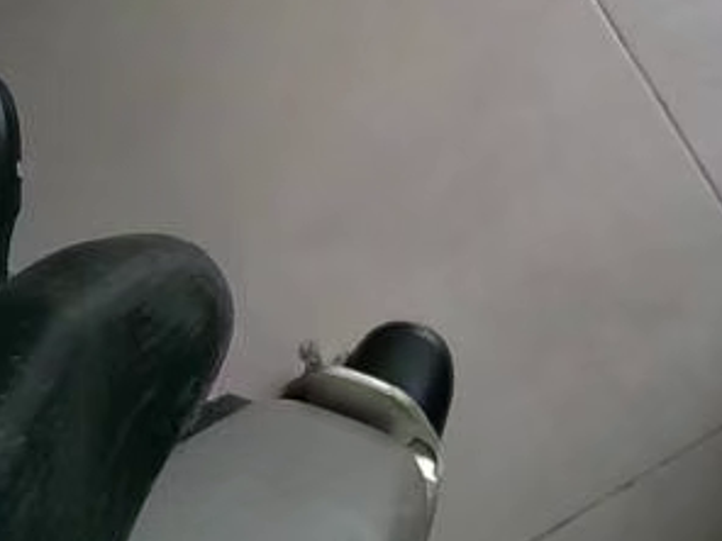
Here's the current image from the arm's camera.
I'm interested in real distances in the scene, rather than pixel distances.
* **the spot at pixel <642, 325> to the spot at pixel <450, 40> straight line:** 0.22 meters.
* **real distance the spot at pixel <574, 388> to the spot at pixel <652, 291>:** 0.08 meters.
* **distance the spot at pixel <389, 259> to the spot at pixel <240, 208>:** 0.10 meters.
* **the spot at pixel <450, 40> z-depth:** 0.62 meters.
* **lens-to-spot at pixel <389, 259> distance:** 0.63 meters.
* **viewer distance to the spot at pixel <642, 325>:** 0.62 meters.
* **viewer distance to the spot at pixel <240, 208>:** 0.64 meters.
